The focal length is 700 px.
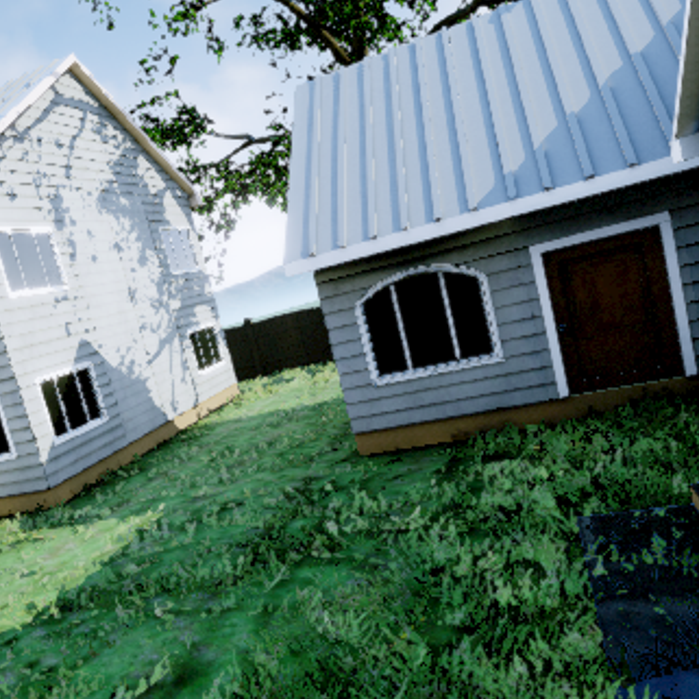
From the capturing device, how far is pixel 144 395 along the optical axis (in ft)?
54.8

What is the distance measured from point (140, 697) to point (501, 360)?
23.2 feet

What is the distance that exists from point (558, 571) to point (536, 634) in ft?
4.08

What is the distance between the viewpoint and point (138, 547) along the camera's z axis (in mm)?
9347

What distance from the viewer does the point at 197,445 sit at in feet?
52.0

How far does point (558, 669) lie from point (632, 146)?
7.19 m

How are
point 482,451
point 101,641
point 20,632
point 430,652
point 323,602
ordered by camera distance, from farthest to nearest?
point 482,451 → point 20,632 → point 101,641 → point 323,602 → point 430,652

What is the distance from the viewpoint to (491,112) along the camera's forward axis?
1125cm

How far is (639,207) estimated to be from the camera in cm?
1012

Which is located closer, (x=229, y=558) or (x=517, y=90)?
(x=229, y=558)

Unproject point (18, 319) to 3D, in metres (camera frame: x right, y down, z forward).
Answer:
(-6.44, -0.60, 12.83)

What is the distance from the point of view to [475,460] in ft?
31.9

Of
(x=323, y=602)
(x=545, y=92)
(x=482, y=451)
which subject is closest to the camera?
(x=323, y=602)

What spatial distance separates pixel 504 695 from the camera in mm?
4504

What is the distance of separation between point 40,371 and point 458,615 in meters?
10.3

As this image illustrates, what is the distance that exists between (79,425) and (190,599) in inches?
310

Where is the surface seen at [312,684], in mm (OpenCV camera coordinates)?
(-312, 2725, 5496)

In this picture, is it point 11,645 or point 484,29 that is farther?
point 484,29

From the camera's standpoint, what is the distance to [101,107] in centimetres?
1768

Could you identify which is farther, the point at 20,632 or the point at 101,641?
the point at 20,632

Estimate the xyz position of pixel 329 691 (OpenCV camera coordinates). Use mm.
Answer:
(-161, 2612, 5182)

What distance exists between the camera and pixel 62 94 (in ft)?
52.7

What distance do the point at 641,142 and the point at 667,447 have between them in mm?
3933
